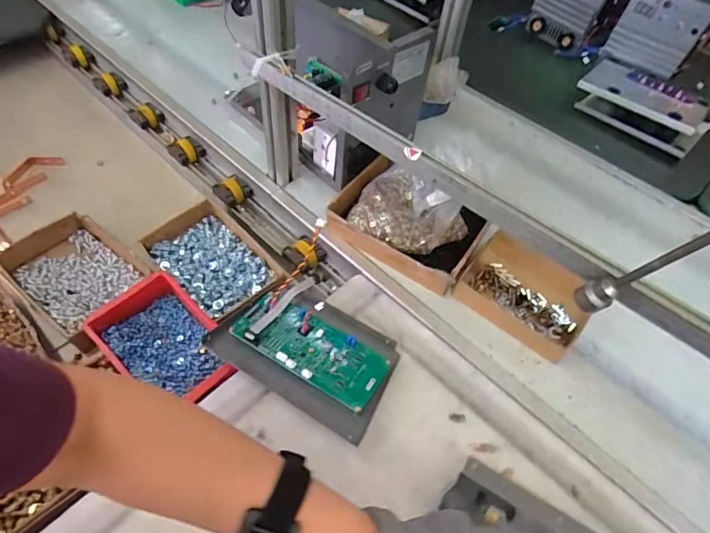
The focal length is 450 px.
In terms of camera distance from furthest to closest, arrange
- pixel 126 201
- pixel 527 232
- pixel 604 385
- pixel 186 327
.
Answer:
pixel 126 201 > pixel 186 327 > pixel 604 385 > pixel 527 232

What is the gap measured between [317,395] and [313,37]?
0.52m

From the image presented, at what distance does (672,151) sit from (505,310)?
0.55m

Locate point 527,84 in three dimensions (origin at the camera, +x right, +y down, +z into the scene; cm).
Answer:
(42.7, -45.6, 111.7)

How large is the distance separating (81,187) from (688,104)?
1211mm

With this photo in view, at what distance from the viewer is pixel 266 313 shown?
610mm

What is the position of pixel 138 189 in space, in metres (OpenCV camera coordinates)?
(-0.429, -0.153, 0.873)

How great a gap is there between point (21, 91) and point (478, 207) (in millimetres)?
1105

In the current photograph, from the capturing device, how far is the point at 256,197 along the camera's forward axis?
2.616 feet

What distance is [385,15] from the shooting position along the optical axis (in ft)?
3.53

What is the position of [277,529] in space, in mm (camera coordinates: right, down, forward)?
(-49, 163, 283)

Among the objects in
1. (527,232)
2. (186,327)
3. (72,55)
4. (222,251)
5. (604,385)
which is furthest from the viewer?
(72,55)

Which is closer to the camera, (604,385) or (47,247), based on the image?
(604,385)

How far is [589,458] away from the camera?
1.829ft

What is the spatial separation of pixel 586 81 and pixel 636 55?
179 mm

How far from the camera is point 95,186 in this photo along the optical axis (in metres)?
0.88

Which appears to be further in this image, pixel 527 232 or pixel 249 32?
pixel 249 32

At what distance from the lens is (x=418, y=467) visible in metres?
0.54

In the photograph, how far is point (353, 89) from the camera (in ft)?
1.97

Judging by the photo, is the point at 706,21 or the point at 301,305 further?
the point at 706,21

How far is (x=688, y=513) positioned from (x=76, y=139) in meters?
1.25

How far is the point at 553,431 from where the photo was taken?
57.5 centimetres

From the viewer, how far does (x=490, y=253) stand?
72.0 cm
